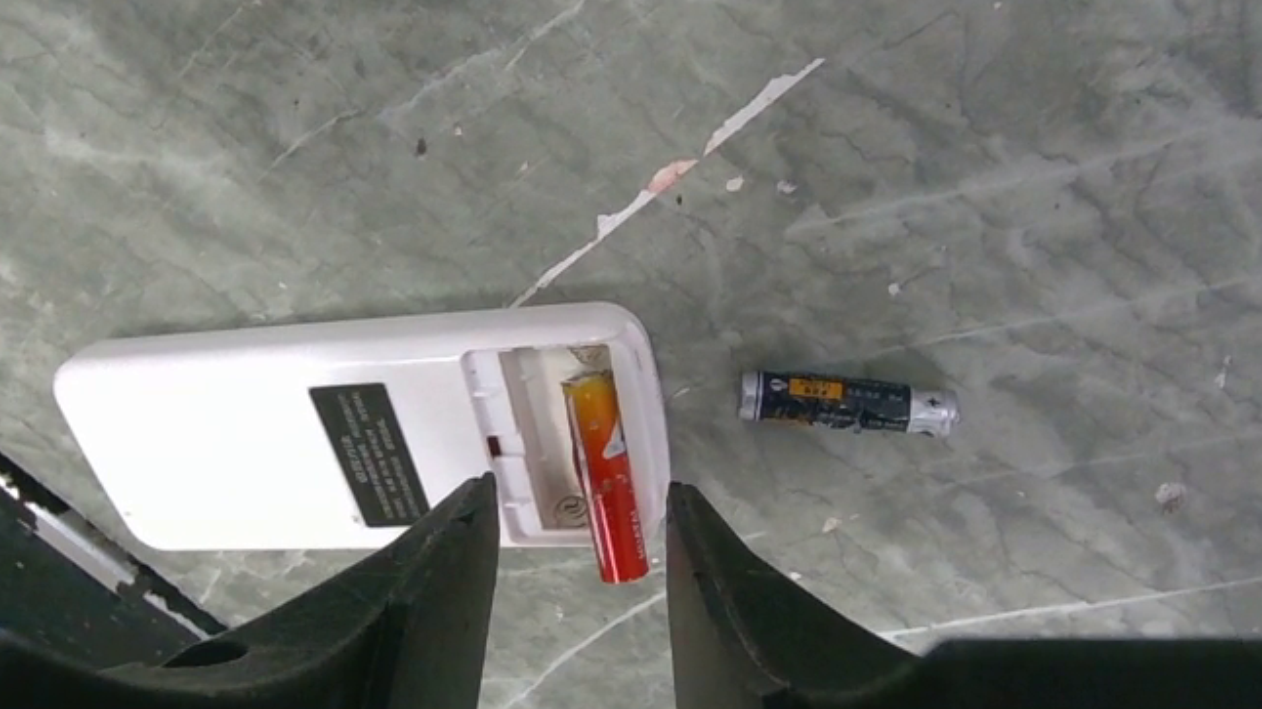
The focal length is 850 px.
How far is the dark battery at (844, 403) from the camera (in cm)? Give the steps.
Real size ≈ 4.2 cm
Edge pixels: (738, 392), (958, 416)
Size in the image = √((958 − 738)² + (416 − 392)²) = 221 px
Depth = focal length × real size ÷ size in the image = 850 × 4.2 ÷ 221 = 16.2 cm
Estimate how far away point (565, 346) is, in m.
0.163
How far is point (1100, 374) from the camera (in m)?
0.162
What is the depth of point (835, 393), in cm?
16.5
